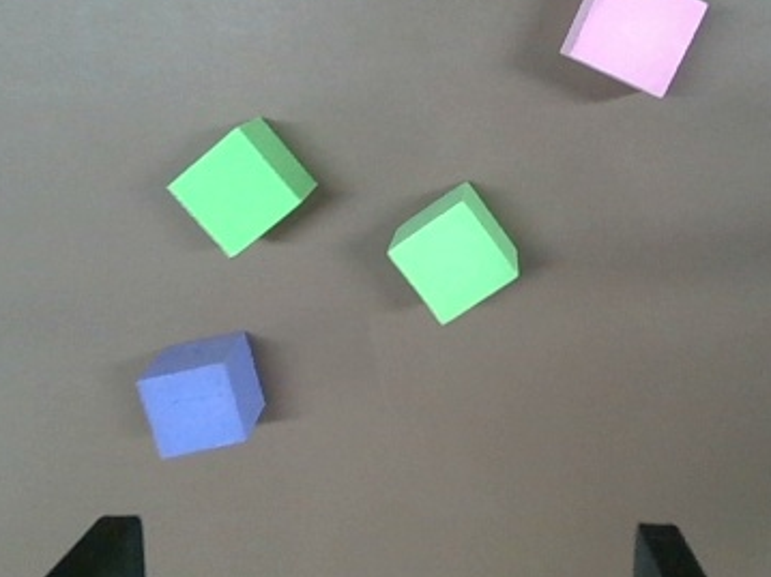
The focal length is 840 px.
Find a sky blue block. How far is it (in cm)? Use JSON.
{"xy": [200, 391], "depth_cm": 55.5}
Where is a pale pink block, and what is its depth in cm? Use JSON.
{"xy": [634, 28], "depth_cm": 48.7}
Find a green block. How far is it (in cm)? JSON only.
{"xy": [452, 252], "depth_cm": 52.1}
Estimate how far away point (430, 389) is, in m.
0.612
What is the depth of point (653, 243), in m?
0.581
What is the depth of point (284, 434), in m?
0.623
